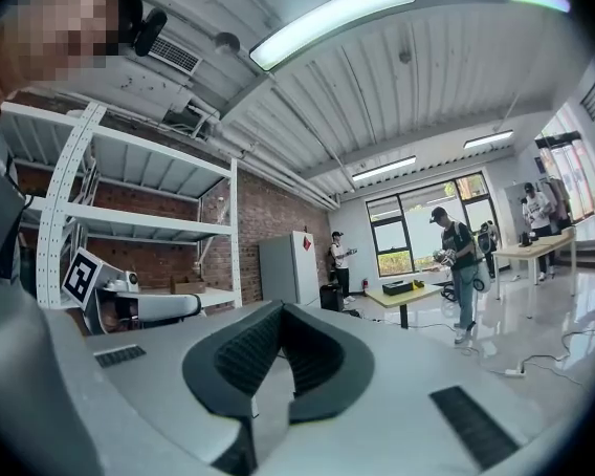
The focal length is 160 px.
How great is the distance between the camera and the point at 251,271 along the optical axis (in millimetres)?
1889

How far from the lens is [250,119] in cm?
153.9

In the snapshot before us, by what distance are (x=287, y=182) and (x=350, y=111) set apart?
1.430m

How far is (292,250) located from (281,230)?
2.986ft

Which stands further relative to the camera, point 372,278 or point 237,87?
point 372,278

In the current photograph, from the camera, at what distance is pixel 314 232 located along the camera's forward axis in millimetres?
3591

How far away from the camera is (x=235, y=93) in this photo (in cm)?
116.1

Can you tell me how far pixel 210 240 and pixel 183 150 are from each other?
105.5cm

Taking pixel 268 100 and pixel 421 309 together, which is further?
pixel 421 309

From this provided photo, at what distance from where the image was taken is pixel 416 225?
359.2 centimetres

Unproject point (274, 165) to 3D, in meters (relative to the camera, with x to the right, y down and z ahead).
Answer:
(-0.291, -0.962, 1.934)

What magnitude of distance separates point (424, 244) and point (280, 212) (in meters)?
3.673

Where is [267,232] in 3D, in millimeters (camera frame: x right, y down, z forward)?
(-433, -81, 2249)

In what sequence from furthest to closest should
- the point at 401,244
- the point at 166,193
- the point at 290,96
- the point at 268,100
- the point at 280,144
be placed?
the point at 401,244 > the point at 280,144 > the point at 268,100 > the point at 290,96 > the point at 166,193

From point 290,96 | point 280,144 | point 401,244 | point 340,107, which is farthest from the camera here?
point 401,244

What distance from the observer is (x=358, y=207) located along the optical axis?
4.241 m

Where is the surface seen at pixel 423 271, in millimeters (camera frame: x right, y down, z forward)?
(3179, 870, 3423)

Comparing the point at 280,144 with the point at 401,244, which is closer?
the point at 280,144

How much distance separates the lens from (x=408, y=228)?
12.146 ft

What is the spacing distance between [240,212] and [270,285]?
38.31 inches

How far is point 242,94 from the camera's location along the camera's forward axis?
3.636 feet

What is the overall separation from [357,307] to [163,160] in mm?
3702

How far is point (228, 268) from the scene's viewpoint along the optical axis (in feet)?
5.301
